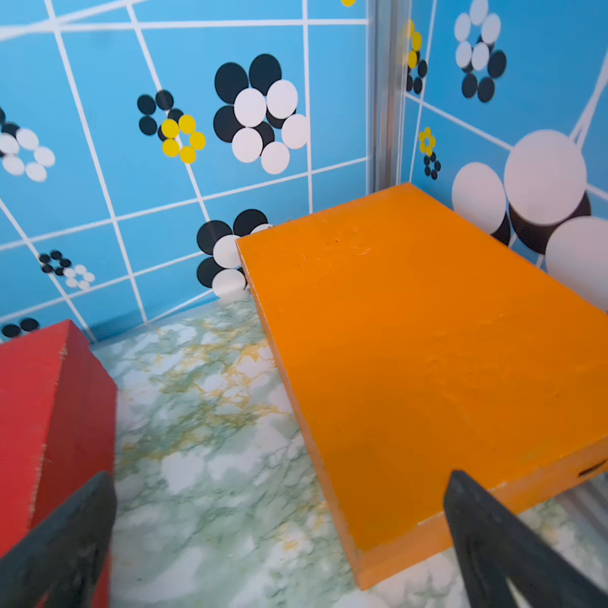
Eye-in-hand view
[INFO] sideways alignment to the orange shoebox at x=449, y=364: right 133 millimetres
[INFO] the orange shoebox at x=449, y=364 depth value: 257 millimetres
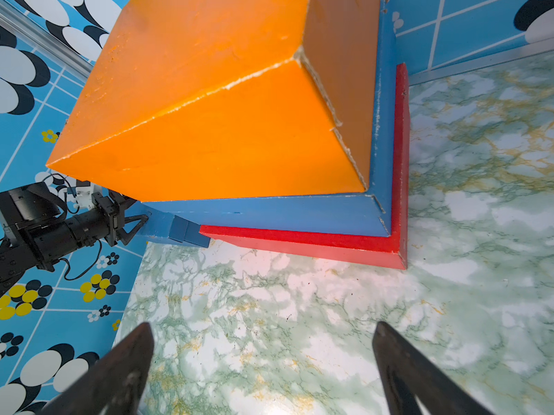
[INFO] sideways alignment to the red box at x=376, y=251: right 129 millimetres
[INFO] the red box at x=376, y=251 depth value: 256 millimetres
